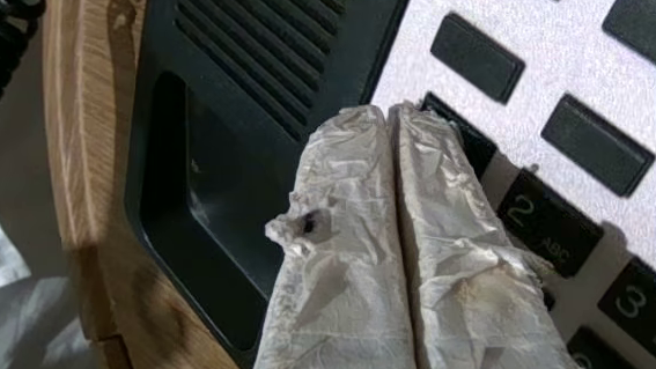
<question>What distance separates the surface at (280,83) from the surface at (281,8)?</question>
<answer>1.4 centimeters</answer>
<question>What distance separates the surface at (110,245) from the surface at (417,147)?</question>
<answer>18.3 centimeters</answer>
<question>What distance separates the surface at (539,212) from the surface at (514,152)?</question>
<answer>1.0 centimeters</answer>
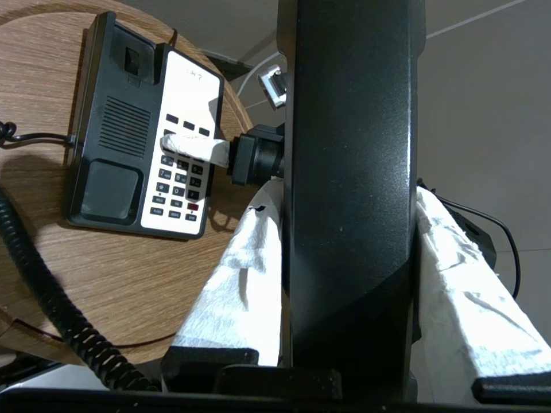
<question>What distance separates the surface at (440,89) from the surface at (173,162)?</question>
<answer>66.2 centimeters</answer>
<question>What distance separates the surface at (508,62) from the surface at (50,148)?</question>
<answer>81.8 centimeters</answer>
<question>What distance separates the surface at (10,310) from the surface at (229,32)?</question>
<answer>56.7 centimeters</answer>
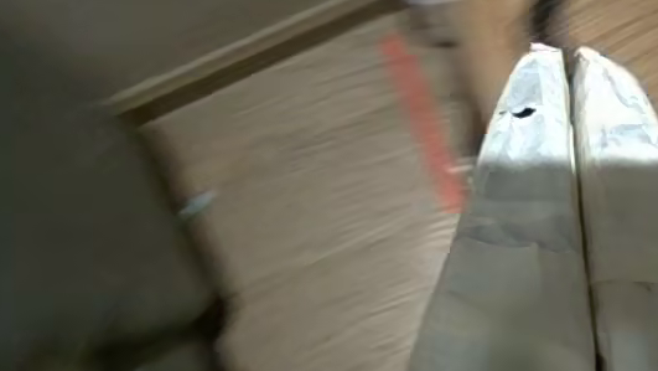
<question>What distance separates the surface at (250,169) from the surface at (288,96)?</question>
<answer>9.8 centimeters</answer>
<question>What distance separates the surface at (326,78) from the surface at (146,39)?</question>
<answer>24.1 centimeters</answer>
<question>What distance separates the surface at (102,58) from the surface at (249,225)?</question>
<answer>26.6 centimeters</answer>
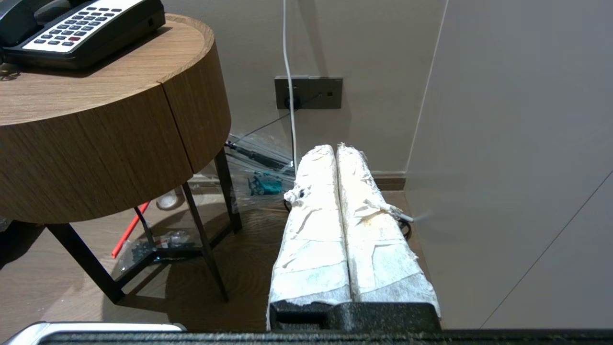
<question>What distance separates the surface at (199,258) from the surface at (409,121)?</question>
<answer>69.7 centimeters</answer>
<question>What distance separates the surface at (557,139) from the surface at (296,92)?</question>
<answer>58.2 centimeters</answer>
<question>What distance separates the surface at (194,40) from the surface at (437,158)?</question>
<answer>58.2 centimeters</answer>
